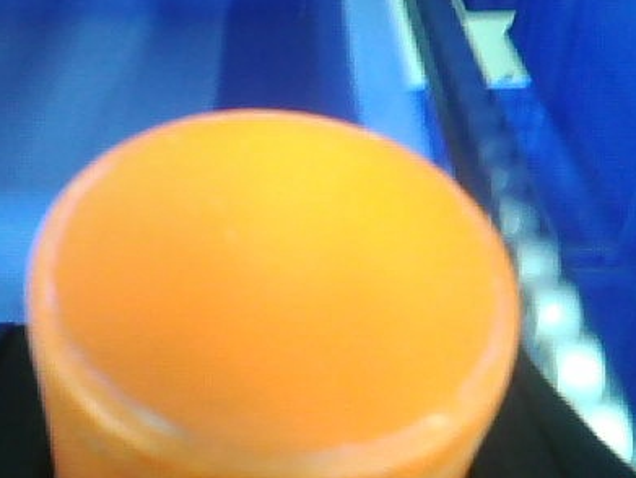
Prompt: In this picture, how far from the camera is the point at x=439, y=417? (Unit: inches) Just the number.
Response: 2.8

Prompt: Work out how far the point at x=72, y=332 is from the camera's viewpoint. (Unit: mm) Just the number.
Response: 71

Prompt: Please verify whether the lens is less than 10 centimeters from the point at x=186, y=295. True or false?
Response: true

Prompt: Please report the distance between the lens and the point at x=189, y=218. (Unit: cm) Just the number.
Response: 8.2

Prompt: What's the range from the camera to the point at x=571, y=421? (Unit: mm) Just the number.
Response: 93

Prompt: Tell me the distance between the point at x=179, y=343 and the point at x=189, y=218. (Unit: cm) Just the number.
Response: 1.5

